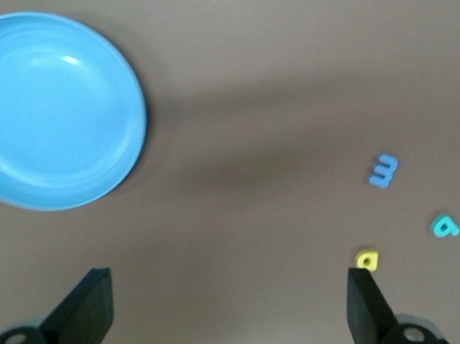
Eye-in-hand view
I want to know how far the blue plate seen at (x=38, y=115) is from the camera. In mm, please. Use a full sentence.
The distance between the lens and the blue plate is 404 millimeters.

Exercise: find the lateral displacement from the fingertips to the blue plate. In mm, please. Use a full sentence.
The sideways correction needed to align the end effector with the blue plate is 211 millimeters left.

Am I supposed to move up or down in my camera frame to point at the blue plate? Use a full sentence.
In my own camera frame, to point at the blue plate I have to go up.

